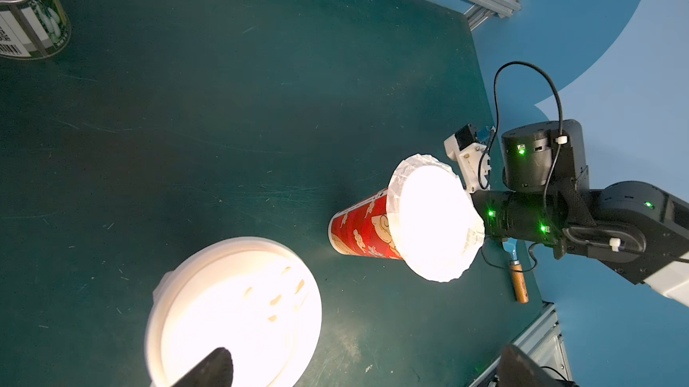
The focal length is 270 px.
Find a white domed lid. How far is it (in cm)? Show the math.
Location: (236, 320)
Opposite edges: (151, 308), (316, 342)
Apparent span = √((316 - 151)² + (342 - 308)²) = 168 px
Actual span ≈ 8.6 cm
Depth = focal length · actual span / apparent span = 270 · 8.6 / 168 = 13.8 cm
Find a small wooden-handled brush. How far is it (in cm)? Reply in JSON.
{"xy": [519, 278], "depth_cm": 57.1}
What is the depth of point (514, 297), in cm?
58.3
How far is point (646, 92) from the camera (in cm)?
46.7
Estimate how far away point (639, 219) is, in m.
0.234
